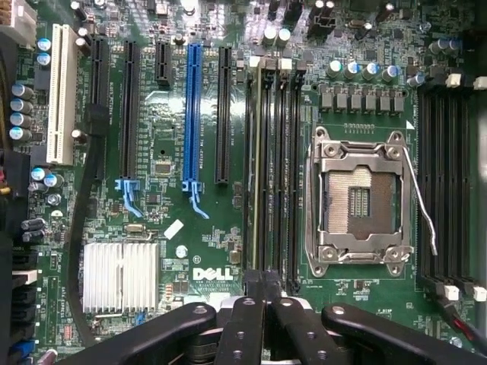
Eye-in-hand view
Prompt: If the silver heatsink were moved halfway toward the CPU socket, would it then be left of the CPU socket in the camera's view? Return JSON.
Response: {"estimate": "yes"}

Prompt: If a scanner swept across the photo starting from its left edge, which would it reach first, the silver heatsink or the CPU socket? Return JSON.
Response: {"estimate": "the silver heatsink"}

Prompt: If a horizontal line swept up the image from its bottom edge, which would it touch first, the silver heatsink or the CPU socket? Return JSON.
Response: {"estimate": "the silver heatsink"}

